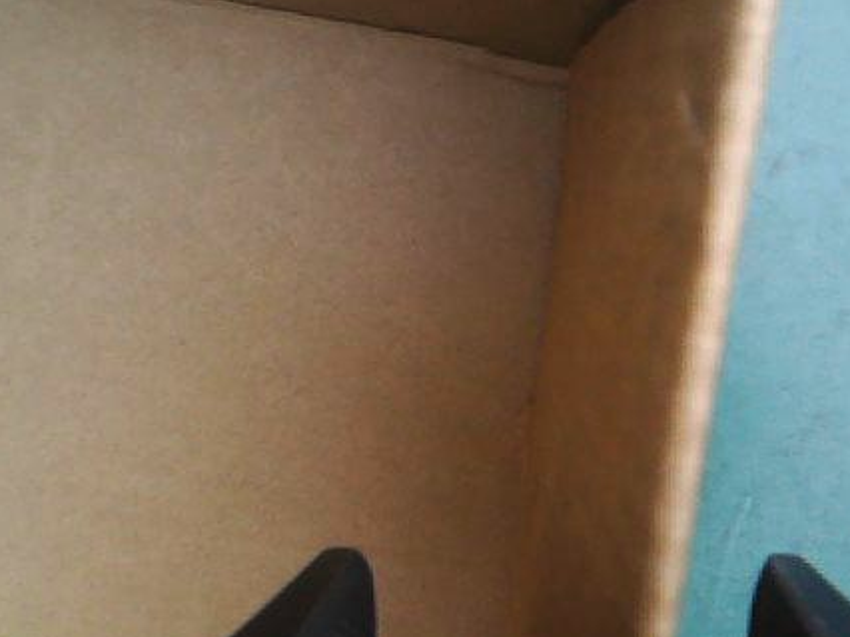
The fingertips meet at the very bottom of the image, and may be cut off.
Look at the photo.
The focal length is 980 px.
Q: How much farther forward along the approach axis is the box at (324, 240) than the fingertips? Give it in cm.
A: roughly 6.7 centimetres
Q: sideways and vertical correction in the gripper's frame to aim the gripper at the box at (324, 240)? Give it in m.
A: left: 0.041 metres, up: 0.032 metres
